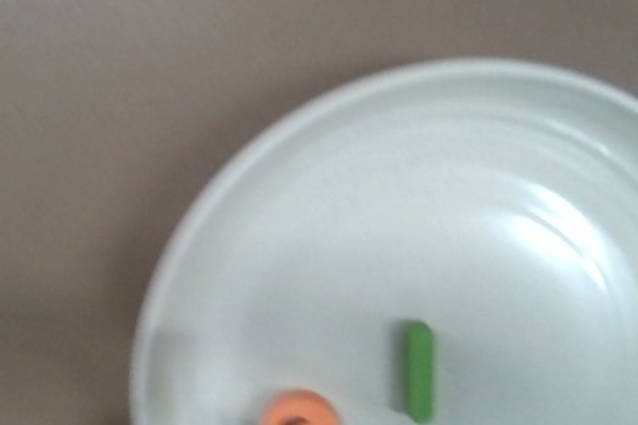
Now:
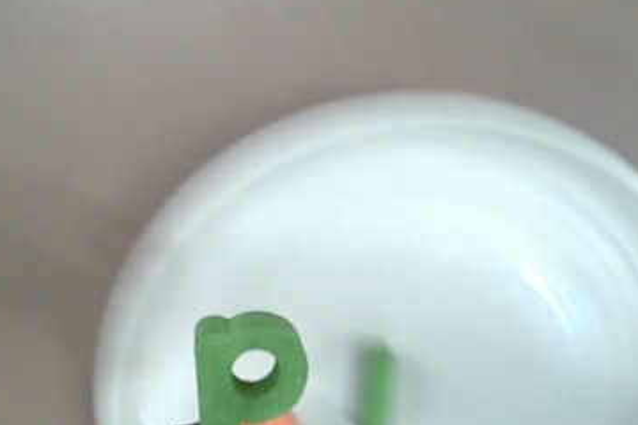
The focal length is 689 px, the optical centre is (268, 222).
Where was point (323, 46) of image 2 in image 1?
[327, 18]
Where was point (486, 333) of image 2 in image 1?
[523, 301]
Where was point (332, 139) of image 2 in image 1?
[351, 112]
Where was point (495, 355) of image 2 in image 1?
[534, 322]
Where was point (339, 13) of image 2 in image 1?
out of view
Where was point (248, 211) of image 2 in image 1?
[268, 198]
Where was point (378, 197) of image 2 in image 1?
[401, 170]
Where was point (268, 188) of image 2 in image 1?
[287, 172]
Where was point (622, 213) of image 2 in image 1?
out of view
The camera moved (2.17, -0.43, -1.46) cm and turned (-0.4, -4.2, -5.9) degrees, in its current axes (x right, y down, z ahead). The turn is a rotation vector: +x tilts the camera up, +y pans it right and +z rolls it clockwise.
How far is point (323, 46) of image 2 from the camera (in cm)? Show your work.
In image 1: (327, 18)
Lens distortion: small
Corrected for the turn = (327, 18) rotated by (0.4, 4.2, 5.9) degrees = (400, 21)
Disparity in x = 400 - 323 = 77 px
Pixels from centre = 400 - 268 = 132 px
Depth = (focal length * move right - pixels from centre * move ahead) / disparity = (689 * 2.17 - 132 * (-1.46)) / 77 = (1495.13 - (-192.72)) / 77 = 1687.85 / 77 = 21.9 cm
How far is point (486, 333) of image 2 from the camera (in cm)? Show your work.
In image 1: (523, 301)
Lens distortion: small
Corrected for the turn = (523, 301) rotated by (0.4, 4.2, 5.9) degrees = (572, 328)
Disparity in x = 572 - 486 = 86 px
Pixels from centre = 572 - 268 = 304 px
Depth = (focal length * move right - pixels from centre * move ahead) / disparity = (689 * 2.17 - 304 * (-1.46)) / 86 = (1495.13 - (-443.84)) / 86 = 1938.97 / 86 = 22.5 cm
